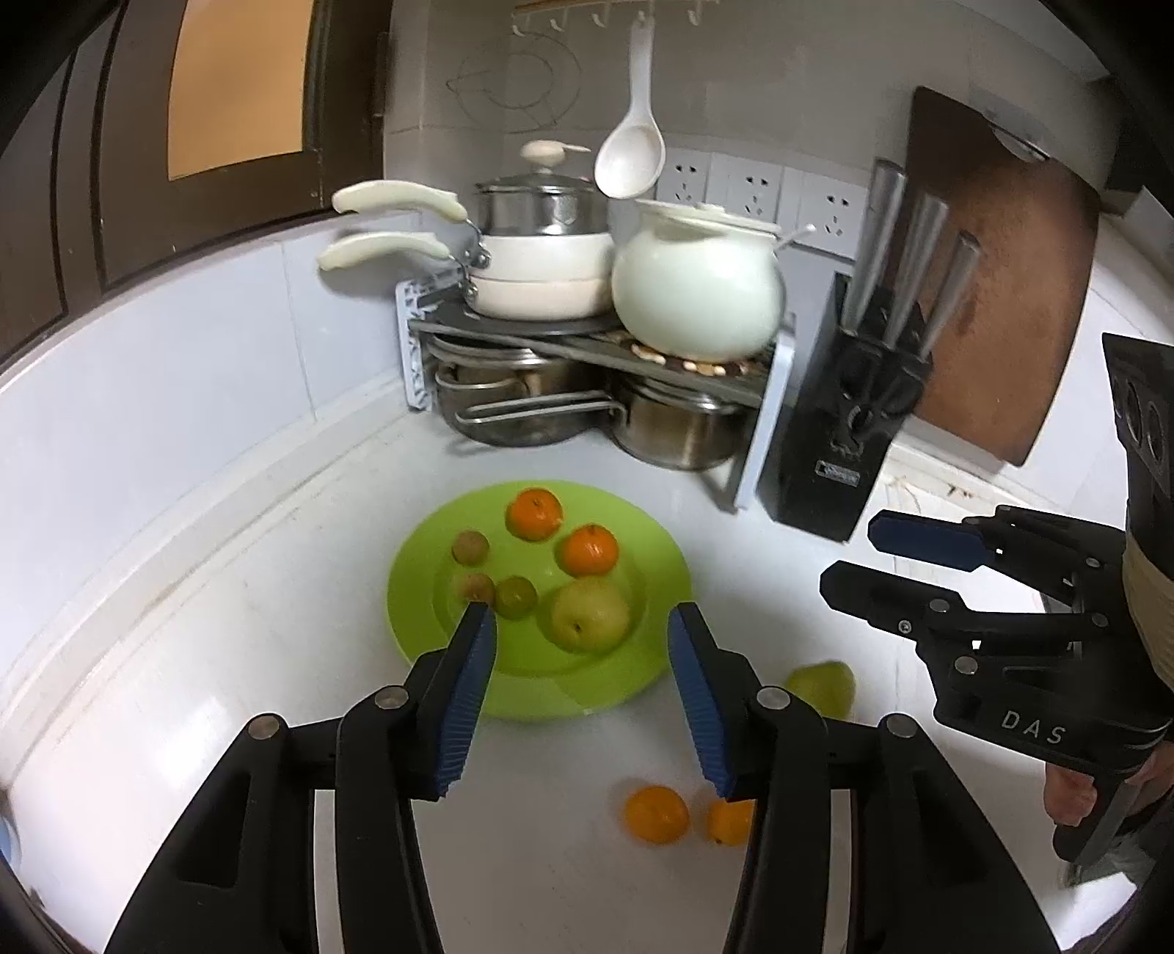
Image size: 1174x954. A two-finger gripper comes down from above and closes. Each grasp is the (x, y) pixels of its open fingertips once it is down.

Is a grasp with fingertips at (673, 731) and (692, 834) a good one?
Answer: No

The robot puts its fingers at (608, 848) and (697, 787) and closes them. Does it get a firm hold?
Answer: No

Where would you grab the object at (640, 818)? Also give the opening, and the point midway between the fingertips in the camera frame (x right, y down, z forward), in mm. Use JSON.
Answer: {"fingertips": [[619, 784], [690, 852]], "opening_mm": 58, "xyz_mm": [39, 176, 195]}

